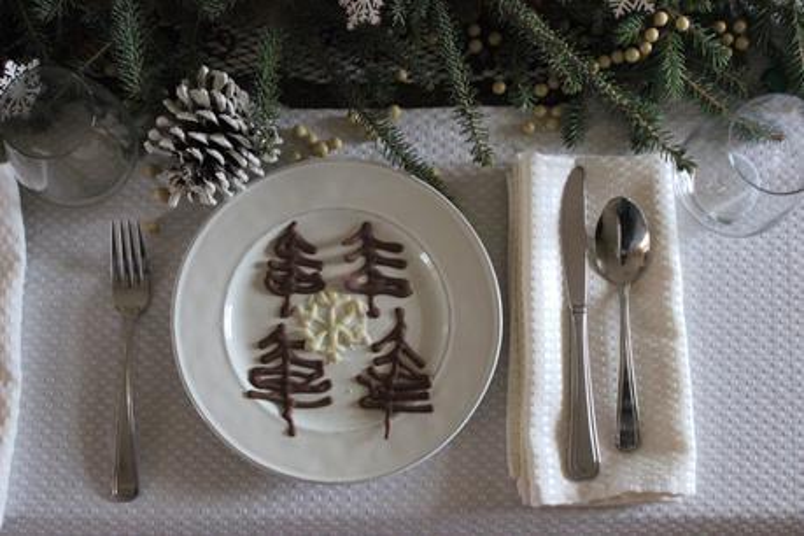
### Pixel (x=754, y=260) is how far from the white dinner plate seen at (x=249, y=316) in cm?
37.8

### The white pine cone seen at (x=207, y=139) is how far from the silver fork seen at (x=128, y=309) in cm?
14.4

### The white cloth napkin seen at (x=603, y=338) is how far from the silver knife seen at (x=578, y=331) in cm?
2.0

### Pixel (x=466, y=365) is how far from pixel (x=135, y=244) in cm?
26.1

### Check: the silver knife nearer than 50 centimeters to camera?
no

